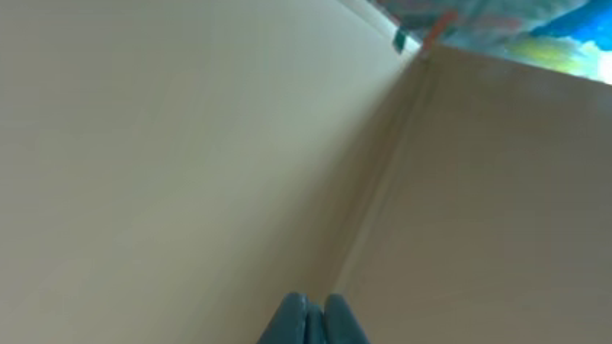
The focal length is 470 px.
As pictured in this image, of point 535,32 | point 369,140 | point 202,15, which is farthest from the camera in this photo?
point 535,32

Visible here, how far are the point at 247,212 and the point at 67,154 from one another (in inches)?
13.43

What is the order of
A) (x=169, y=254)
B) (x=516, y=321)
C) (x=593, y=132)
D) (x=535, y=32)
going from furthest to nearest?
(x=535, y=32)
(x=516, y=321)
(x=593, y=132)
(x=169, y=254)

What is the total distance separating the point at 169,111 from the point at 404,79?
1.933ft

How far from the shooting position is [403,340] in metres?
1.056

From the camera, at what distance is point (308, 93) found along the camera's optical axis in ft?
2.720

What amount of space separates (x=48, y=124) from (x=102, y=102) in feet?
0.209

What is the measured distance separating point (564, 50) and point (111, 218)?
2447mm

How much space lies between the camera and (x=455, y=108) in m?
1.026

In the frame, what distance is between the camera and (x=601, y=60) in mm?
2243

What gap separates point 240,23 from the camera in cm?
66.6

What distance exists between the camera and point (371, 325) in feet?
3.633

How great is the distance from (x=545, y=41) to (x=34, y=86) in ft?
8.331

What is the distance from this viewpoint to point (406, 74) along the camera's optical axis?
104.2 cm

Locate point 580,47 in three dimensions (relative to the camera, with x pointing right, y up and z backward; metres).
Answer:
(1.393, 0.633, -2.307)

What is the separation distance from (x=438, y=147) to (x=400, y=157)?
0.095 meters

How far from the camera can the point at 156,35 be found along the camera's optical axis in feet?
1.899

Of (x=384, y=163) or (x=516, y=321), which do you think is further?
(x=384, y=163)

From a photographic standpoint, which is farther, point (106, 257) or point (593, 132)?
point (593, 132)

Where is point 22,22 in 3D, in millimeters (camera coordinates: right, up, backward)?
(-285, 151, -470)

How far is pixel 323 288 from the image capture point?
1137mm

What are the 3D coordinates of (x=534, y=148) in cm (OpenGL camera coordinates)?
(45.3, 4.6, -91.9)

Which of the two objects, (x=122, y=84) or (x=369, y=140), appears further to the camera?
(x=369, y=140)
